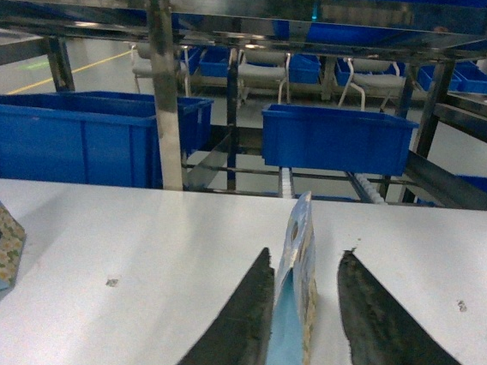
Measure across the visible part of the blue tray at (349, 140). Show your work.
Physical size ≈ 44.9 cm
Edges: (262, 134), (408, 145)
Size in the image = √((408 - 262)² + (145 - 134)²) = 146 px
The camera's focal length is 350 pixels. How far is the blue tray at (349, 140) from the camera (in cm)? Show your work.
Depth = focal length × physical size / size in the image = 350 × 44.9 / 146 = 107.6 cm
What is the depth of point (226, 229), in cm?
57.0
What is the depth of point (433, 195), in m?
0.99
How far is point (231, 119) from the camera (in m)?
1.32
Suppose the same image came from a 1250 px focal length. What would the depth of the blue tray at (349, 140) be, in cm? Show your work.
Depth = focal length × physical size / size in the image = 1250 × 44.9 / 146 = 384.4 cm
